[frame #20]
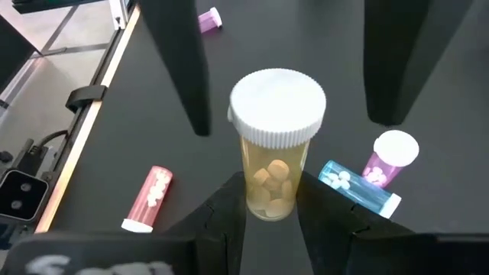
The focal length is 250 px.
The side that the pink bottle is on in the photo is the left.
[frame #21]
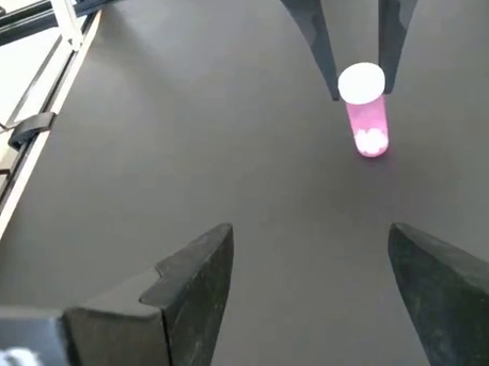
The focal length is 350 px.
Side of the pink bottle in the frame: right.
